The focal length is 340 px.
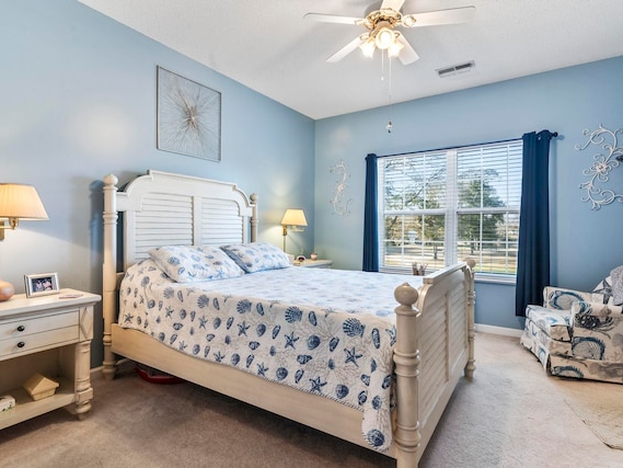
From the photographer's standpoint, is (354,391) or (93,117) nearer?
(354,391)

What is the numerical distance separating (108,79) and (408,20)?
2231 millimetres

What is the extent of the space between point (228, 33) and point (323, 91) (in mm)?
1445

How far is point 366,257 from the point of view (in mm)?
4477

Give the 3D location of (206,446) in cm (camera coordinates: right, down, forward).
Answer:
(-55, 110, 173)

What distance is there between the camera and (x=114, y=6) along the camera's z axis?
243 centimetres

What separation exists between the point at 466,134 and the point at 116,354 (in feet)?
13.6

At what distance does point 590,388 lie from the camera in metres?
2.50

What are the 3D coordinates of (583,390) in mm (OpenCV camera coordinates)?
(1922, 1110, 2457)

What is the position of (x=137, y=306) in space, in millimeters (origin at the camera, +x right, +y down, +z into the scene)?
(-1229, 510, 2333)

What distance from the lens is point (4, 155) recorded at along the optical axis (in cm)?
205

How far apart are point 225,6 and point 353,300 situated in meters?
2.26

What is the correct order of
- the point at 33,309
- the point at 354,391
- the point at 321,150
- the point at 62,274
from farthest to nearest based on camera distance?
the point at 321,150, the point at 62,274, the point at 33,309, the point at 354,391

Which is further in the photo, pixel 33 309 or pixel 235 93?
pixel 235 93

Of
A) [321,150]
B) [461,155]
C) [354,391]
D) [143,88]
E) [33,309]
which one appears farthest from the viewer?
[321,150]

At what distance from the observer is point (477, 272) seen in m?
3.93

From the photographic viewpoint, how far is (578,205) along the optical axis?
3378 mm

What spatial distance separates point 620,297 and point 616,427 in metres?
1.23

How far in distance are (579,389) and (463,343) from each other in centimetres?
86

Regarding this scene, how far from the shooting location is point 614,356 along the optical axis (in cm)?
255

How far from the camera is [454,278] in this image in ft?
7.10

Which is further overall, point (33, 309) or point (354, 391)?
point (33, 309)

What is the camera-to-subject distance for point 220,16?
254 cm
